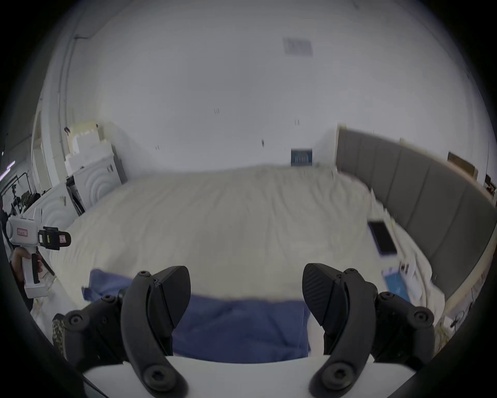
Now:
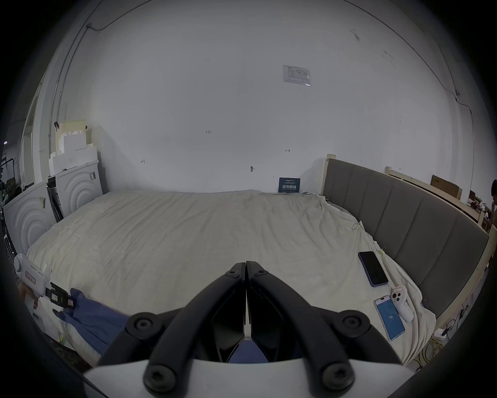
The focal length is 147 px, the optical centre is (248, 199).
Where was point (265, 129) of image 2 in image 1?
[271, 103]
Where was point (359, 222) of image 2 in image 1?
[371, 190]
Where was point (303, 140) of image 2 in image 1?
[311, 111]
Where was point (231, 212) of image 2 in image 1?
[243, 185]
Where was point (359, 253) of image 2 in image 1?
[369, 221]
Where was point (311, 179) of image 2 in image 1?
[323, 149]
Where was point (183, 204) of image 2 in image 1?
[198, 182]
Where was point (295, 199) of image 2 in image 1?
[307, 170]
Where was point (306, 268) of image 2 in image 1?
[313, 233]
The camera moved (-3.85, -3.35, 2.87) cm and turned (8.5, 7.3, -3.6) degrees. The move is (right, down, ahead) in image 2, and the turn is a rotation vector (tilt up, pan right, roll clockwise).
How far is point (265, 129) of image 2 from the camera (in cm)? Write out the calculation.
In image 1: (271, 103)
Lens distortion: too large to triangulate
Estimated depth ≈ 102.5 cm
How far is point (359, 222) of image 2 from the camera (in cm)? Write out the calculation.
In image 1: (371, 190)
Lens distortion: too large to triangulate
Estimated depth ≈ 60.2 cm
